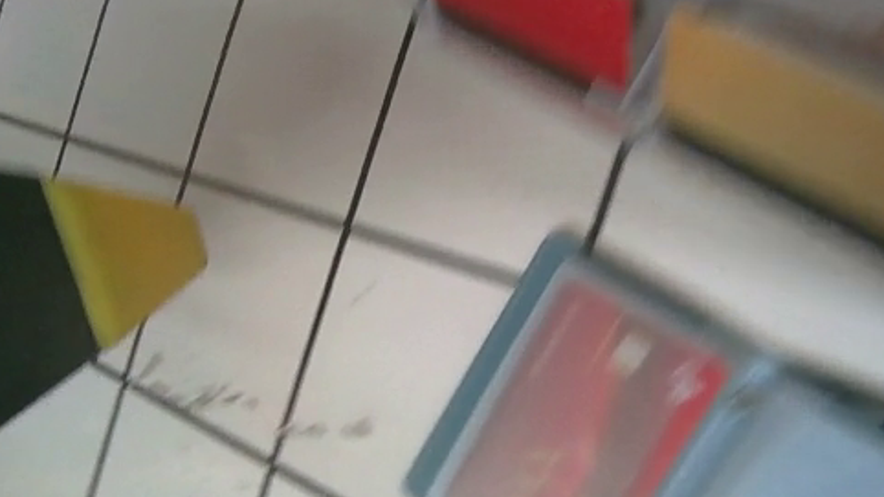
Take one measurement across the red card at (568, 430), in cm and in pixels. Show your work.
Physical span ~ 5.7 cm
Endpoints: (501, 389), (658, 486)
Span in pixels = sqrt((658 - 501)**2 + (486 - 389)**2) = 185 px
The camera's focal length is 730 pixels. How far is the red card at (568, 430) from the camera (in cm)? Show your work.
Distance from the camera = focal length * physical span / span in pixels = 730 * 5.7 / 185 = 22.5 cm
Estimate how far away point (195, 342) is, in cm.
31.7
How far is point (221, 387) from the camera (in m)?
0.308
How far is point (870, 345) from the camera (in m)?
0.197
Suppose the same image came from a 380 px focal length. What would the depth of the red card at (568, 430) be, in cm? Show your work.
Distance from the camera = focal length * physical span / span in pixels = 380 * 5.7 / 185 = 11.7 cm
